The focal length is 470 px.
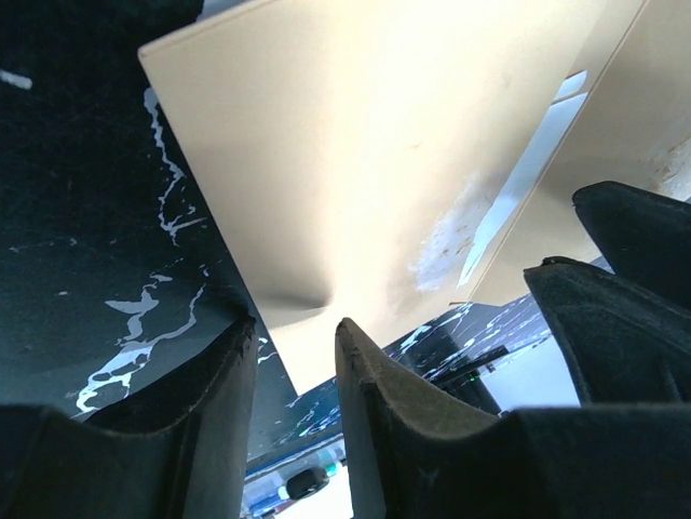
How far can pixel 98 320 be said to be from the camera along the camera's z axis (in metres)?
0.103

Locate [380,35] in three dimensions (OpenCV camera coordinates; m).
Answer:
(0.006, -0.036, 0.077)

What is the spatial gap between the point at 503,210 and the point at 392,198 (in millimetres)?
67

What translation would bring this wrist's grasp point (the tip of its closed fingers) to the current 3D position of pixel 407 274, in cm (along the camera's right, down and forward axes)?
(3.9, -1.4, 2.7)

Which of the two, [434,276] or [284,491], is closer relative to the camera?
[434,276]

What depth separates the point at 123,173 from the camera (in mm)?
74

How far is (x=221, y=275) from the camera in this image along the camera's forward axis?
4.56 inches

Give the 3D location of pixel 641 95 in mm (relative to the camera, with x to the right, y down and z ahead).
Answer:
(92, -51, 154)

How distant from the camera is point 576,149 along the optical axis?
161 mm

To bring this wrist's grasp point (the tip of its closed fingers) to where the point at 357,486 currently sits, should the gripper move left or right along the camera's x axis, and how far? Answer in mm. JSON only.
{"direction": "right", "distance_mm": 19}

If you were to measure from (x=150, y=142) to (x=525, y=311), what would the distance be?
438 millimetres

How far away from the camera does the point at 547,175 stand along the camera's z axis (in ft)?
0.547

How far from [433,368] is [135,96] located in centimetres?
43.2

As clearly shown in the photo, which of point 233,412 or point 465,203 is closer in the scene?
point 233,412

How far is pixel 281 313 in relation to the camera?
14.6cm

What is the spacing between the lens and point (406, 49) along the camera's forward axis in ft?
0.270

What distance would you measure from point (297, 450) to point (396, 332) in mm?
275

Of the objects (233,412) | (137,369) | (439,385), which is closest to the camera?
(233,412)

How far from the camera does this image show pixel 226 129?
76 millimetres

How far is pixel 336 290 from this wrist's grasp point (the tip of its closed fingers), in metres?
0.017

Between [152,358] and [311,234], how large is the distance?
6.3 centimetres

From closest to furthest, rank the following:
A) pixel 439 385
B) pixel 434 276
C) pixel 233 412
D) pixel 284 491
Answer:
pixel 233 412, pixel 434 276, pixel 439 385, pixel 284 491

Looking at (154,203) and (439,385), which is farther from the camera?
(439,385)

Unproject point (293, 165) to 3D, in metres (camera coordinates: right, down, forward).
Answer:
(-0.010, -0.018, 0.092)

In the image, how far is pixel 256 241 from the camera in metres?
0.106

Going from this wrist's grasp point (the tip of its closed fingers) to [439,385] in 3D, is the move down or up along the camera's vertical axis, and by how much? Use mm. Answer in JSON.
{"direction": "down", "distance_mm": 141}

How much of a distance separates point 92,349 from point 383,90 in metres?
0.093
